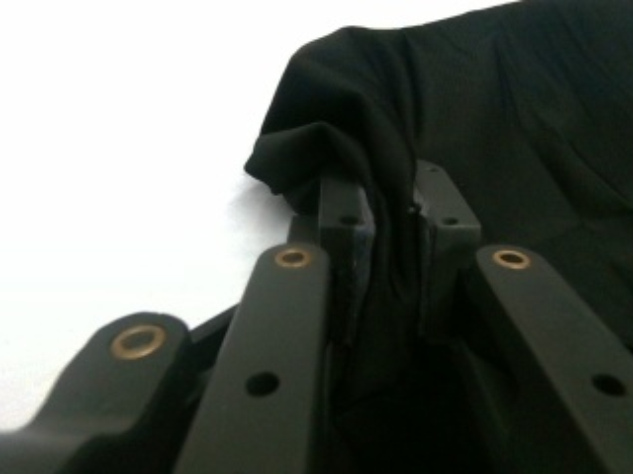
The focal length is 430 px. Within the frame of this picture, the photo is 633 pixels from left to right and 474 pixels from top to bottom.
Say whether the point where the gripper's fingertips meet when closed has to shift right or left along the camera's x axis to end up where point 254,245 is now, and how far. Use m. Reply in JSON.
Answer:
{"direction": "left", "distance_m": 0.028}

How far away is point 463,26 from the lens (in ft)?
0.430

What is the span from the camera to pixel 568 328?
59mm

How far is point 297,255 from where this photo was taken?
82 mm

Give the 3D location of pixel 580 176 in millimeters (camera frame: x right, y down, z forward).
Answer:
(71, -16, 110)

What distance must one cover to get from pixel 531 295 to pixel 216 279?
0.226ft

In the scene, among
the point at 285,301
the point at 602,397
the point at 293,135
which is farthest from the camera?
the point at 293,135

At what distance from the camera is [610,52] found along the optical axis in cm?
13.2

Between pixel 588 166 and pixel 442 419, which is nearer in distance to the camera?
pixel 442 419

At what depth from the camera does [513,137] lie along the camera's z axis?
0.116 meters

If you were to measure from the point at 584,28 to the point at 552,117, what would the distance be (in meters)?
0.040

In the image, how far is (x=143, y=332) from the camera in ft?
0.218

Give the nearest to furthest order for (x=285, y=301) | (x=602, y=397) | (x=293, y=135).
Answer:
(x=602, y=397) < (x=285, y=301) < (x=293, y=135)

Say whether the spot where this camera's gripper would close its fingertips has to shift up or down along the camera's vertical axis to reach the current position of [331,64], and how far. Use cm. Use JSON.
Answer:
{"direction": "up", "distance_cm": 4.0}

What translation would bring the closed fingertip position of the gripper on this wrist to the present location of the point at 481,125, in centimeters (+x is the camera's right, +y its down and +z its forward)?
(3.2, -2.6, 0.9)

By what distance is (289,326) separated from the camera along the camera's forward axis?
2.54 inches

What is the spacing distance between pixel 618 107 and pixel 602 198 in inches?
1.56

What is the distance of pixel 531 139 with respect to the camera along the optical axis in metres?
0.116

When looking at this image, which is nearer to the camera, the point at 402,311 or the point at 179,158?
the point at 402,311

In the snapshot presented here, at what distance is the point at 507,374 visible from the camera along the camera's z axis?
2.59 inches

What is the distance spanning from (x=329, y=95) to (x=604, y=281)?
77 mm

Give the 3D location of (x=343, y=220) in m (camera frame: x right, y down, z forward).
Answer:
(0.006, -0.003, 0.086)

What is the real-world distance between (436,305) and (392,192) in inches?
1.06

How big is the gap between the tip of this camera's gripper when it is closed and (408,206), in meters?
0.016

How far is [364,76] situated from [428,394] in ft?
0.261

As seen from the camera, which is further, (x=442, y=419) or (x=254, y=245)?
(x=254, y=245)

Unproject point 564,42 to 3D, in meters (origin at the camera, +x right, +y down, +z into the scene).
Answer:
(0.080, -0.063, 0.132)
